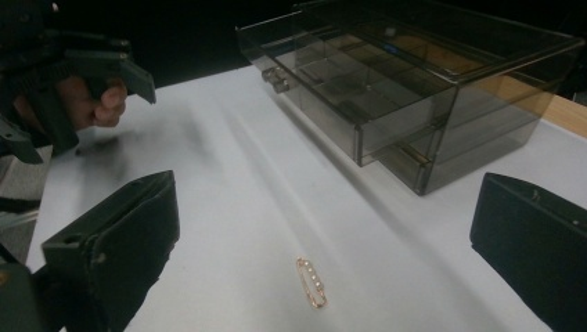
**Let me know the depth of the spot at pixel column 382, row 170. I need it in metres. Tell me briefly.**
0.286 meters from the camera.

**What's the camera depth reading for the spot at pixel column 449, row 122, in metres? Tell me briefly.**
Somewhere near 0.204 meters.

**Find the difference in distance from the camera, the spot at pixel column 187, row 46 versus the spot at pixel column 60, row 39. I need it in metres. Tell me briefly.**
Looks like 0.214 meters.

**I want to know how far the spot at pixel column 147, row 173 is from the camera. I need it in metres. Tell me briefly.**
It's 0.304 meters away.

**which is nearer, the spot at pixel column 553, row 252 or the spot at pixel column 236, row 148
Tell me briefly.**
The spot at pixel column 553, row 252, by the look of it.

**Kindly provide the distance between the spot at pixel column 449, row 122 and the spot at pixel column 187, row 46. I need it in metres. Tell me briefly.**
Estimated: 0.412 meters.

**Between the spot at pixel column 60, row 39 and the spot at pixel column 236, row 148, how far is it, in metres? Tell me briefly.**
Roughly 0.179 meters.

